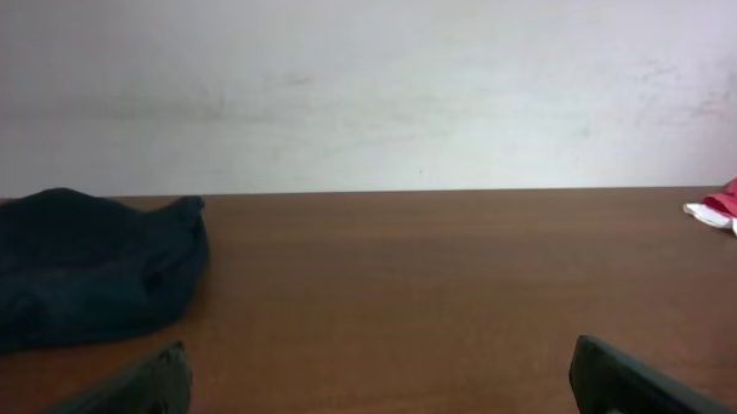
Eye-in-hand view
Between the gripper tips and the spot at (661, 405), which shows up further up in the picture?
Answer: the gripper tips
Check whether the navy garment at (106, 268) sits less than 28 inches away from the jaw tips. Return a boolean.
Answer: true
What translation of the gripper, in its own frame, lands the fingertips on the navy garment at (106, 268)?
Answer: 8.8 inches left; 4.1 inches down; 7.7 inches forward
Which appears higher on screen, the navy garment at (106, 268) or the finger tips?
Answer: the navy garment at (106, 268)
